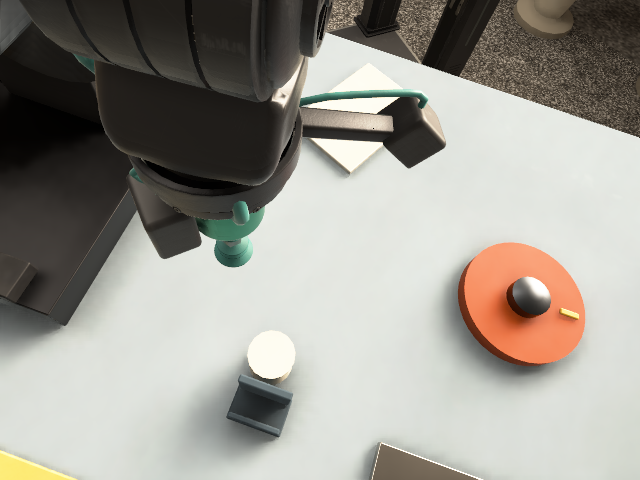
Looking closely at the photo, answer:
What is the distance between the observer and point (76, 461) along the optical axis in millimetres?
422

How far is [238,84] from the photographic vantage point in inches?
4.12

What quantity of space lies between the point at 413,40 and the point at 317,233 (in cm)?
163.7

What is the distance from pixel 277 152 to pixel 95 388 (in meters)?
0.421

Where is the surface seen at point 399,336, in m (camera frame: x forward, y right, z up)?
(0.514, 0.094, -0.115)

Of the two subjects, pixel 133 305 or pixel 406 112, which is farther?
pixel 133 305

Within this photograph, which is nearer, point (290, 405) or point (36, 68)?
point (36, 68)

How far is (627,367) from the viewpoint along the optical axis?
1.741ft

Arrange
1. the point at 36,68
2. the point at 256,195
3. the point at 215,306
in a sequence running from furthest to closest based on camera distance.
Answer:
the point at 215,306, the point at 36,68, the point at 256,195

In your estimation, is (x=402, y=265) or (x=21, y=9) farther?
(x=402, y=265)

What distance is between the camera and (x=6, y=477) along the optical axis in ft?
1.332

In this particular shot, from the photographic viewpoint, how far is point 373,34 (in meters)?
1.495

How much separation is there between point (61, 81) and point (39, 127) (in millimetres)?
78

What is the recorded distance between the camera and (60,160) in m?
0.510

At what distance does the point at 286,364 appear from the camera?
0.431 meters

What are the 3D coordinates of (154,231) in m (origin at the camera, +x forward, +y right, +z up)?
(0.189, -0.072, 0.004)

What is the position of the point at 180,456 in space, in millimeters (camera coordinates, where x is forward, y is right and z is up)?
(434, -140, -217)

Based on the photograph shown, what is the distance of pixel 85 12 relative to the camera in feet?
0.307

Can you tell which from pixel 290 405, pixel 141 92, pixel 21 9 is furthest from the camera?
pixel 290 405

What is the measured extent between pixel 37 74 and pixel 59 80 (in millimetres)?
28

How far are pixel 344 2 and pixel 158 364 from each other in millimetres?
1921

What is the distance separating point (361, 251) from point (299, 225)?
3.42 inches

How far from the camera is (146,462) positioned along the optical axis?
0.429m
